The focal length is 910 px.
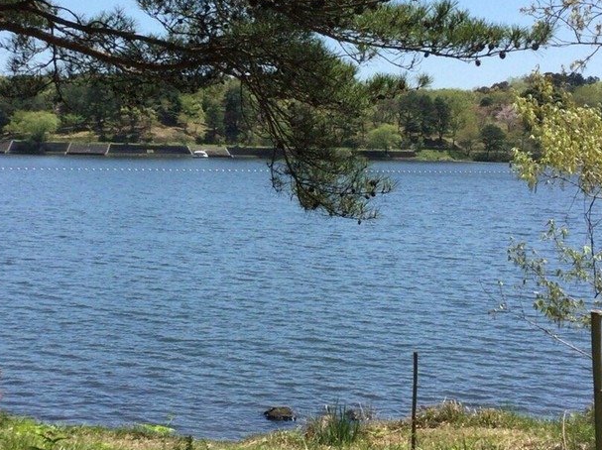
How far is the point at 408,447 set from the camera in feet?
29.7

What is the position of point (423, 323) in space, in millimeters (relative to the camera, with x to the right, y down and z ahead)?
(2900, 2319, 21699)

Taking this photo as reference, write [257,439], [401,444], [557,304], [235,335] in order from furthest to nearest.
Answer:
[235,335] → [257,439] → [401,444] → [557,304]

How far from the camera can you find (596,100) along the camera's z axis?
10203 millimetres

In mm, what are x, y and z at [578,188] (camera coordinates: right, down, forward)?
(2336, -309, 7698)

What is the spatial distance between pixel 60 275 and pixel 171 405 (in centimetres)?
1497

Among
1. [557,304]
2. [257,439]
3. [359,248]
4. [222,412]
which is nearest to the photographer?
[557,304]

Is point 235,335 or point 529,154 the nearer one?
point 529,154

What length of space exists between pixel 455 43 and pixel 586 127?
1584 mm

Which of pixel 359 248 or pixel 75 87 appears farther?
pixel 359 248

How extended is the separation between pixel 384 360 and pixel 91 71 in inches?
440

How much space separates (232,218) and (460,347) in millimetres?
33878

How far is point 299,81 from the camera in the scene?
7092 millimetres

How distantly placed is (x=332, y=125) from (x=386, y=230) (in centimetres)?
3818

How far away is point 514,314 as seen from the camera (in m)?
20.9

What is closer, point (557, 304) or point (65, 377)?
point (557, 304)

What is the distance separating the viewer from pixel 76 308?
75.2ft

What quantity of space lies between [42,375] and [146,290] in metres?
9.78

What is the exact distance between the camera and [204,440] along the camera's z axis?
11496mm

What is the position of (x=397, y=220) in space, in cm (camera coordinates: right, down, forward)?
(538, -27, 5104)

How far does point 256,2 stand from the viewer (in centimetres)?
659

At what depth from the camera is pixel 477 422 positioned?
39.5 feet

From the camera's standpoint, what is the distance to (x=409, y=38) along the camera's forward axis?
21.8 feet
